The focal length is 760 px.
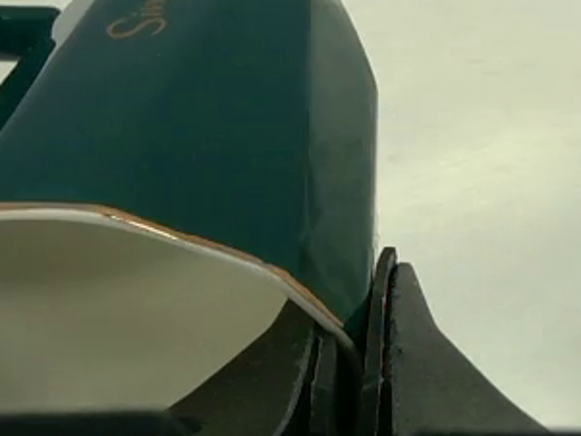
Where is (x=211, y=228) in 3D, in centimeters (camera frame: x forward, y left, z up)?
(10.3, 1.0, -0.1)

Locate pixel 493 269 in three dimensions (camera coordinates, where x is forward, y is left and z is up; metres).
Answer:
(0.399, -0.110, -0.028)

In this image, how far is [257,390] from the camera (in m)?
0.08

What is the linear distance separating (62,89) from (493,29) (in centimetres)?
33.5

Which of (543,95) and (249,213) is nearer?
(249,213)

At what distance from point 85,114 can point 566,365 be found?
1.135 feet

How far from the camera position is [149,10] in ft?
0.46

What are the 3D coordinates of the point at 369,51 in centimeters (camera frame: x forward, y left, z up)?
(40.7, -4.3, 9.1)

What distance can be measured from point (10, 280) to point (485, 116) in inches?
12.38

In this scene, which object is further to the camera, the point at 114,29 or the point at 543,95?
the point at 543,95

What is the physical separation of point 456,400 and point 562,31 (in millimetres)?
382

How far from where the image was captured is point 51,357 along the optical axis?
0.15m

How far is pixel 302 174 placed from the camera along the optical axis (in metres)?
0.12

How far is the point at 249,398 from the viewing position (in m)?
0.08

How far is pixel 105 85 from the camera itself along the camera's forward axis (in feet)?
0.40

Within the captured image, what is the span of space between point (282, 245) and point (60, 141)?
0.04 meters

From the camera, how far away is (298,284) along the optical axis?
4.09 inches

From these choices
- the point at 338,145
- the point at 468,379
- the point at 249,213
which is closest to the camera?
the point at 468,379

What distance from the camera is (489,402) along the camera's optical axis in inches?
3.07

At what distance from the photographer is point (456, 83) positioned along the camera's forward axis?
40.7 centimetres

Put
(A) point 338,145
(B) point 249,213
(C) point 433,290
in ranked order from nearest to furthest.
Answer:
1. (B) point 249,213
2. (A) point 338,145
3. (C) point 433,290

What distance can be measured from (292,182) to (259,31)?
0.04 m

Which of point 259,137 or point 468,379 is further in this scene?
point 259,137
